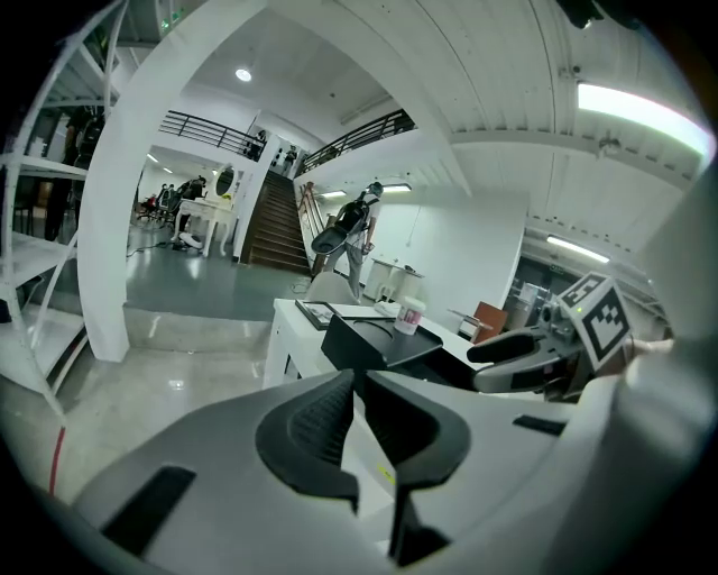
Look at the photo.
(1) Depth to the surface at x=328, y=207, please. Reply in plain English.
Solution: The surface at x=328, y=207 sits 523.3 centimetres from the camera.
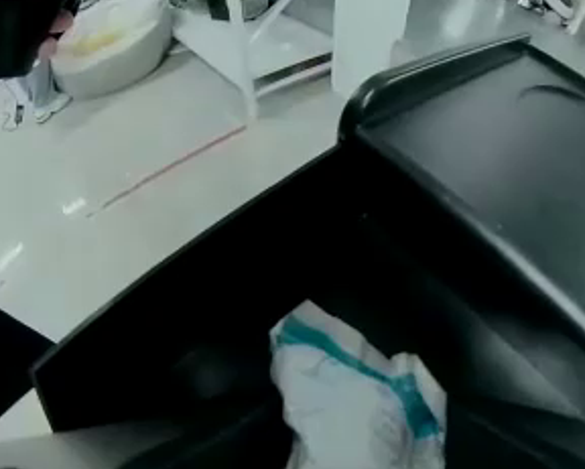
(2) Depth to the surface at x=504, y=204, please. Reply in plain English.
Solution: The surface at x=504, y=204 sits 7.9 centimetres from the camera.
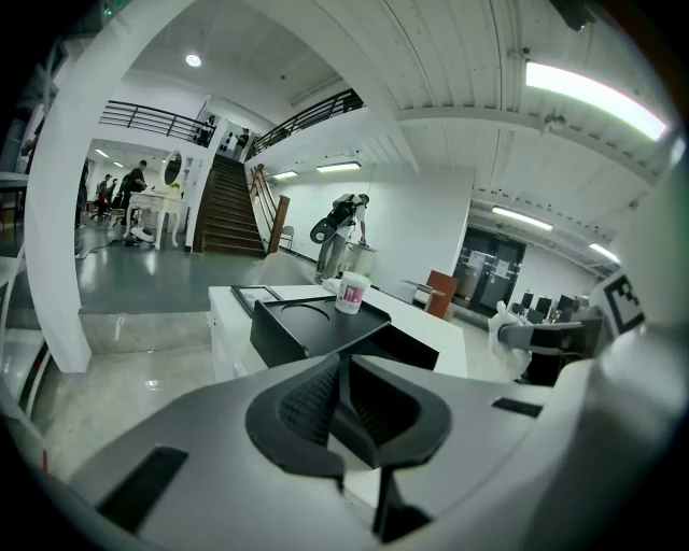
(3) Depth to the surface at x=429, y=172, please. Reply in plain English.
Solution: The surface at x=429, y=172 sits 252.4 centimetres from the camera.
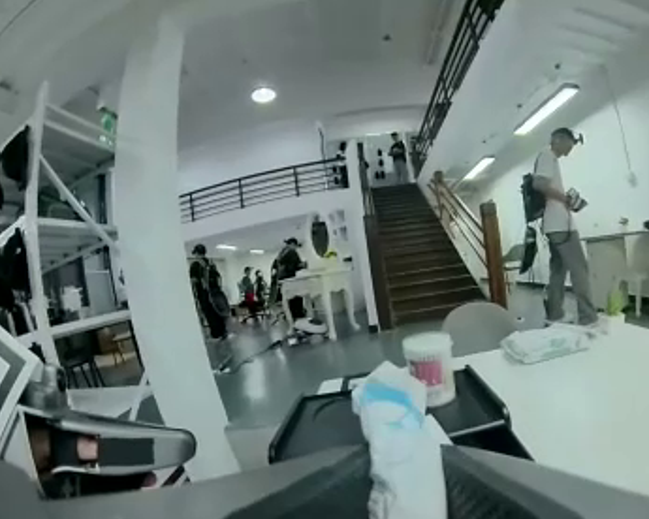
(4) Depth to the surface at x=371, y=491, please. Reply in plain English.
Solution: The surface at x=371, y=491 sits 8.5 centimetres from the camera.
